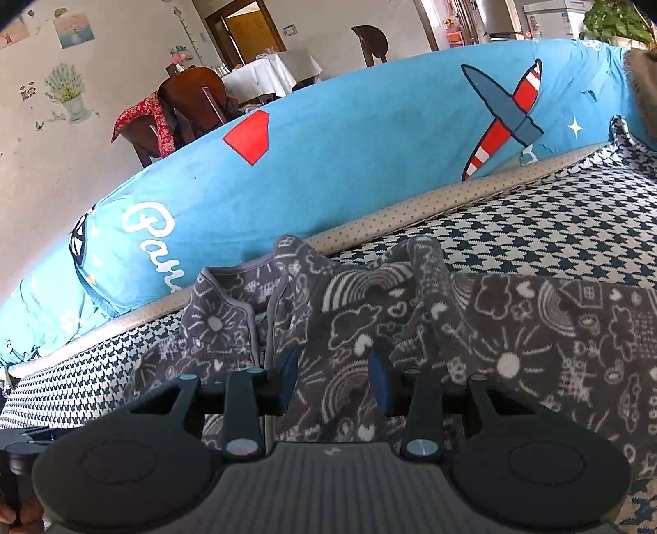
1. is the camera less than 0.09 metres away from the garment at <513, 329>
no
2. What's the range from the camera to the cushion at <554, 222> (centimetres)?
roughly 22.8 centimetres
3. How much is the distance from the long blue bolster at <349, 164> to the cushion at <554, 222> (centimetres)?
roughly 22.1 centimetres
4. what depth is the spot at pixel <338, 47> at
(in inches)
roughly 111.5 inches
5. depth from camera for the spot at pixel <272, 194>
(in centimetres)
roughly 32.9 centimetres
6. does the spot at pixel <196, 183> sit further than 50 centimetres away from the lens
no
